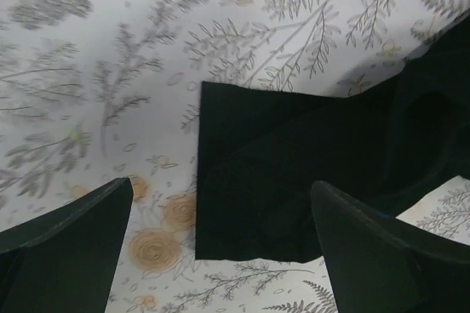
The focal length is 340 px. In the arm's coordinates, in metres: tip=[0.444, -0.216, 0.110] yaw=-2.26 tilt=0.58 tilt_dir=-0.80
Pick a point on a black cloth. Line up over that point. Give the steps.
Black cloth: at (248, 158)
Spot straight below the gripper: (213, 138)
Offset right in the image ≈ 0.024 m
Offset up in the image ≈ -0.014 m
Image right, in the arm's axes = (cos(yaw), sin(yaw)) = (cos(-2.26), sin(-2.26)) = (-0.636, -0.772)
Image up, in the arm's axes = (-sin(yaw), cos(yaw)) = (0.772, -0.636)
Move = offset right · image right + offset up · image up = 0.024 · (-0.636, -0.772) + (-0.014) · (0.772, -0.636) = (-0.026, -0.010) m
New position = tip + move = (0.444, -0.216) + (-0.026, -0.010) = (0.418, -0.226) m
Distance to move = √((-0.026)² + (-0.010)²) = 0.028 m
Lined up to begin with (within 0.02 m)? 0.028 ≥ 0.02, so no
